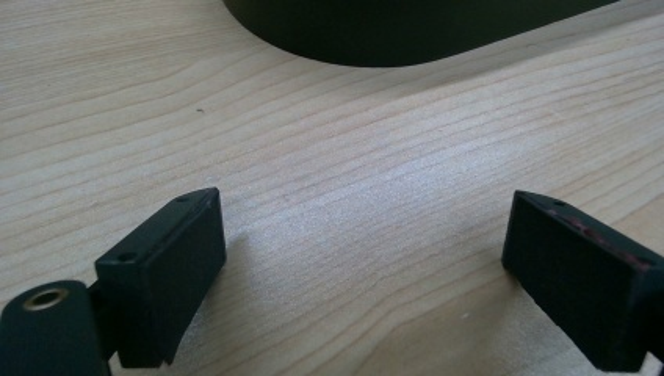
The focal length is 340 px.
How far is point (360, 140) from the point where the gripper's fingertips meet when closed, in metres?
0.025

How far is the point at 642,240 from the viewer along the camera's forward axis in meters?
0.103

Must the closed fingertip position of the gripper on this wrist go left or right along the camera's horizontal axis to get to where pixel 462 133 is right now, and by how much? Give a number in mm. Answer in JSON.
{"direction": "right", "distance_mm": 37}

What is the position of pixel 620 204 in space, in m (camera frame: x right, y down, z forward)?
(0.094, 0.005, 0.109)

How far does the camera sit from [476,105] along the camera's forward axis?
0.421ft

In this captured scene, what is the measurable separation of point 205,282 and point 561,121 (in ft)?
0.433

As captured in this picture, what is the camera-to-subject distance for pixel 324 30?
0.126 meters

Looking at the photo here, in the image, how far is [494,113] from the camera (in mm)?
127

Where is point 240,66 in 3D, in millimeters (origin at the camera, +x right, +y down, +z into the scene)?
(-37, -49, 137)

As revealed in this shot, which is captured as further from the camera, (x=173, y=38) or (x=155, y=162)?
(x=173, y=38)

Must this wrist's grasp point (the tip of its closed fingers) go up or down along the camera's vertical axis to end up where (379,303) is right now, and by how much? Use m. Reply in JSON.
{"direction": "down", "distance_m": 0.024}

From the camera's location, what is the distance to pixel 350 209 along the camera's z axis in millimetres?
108

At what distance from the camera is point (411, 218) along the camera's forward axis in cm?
10.6

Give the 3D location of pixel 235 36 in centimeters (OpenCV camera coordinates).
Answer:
(-4.1, -6.5, 14.5)

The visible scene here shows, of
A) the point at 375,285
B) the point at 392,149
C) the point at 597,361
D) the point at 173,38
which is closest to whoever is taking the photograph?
the point at 597,361

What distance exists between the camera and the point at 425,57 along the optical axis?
136mm

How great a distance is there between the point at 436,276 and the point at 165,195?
3.46 inches

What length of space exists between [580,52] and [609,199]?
2.79 inches

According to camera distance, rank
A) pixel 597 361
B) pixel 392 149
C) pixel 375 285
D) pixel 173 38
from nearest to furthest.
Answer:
pixel 597 361
pixel 375 285
pixel 392 149
pixel 173 38

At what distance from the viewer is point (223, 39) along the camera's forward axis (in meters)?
0.144

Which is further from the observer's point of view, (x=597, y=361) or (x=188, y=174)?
(x=188, y=174)

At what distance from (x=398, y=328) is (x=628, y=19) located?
17.4 centimetres

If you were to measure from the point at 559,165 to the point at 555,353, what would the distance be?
6.1 centimetres

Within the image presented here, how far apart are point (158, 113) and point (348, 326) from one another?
0.330ft

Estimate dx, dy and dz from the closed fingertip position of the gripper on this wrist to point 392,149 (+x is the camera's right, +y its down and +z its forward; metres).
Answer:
(0.011, -0.021, 0.005)

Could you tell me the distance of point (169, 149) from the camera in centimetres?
11.8
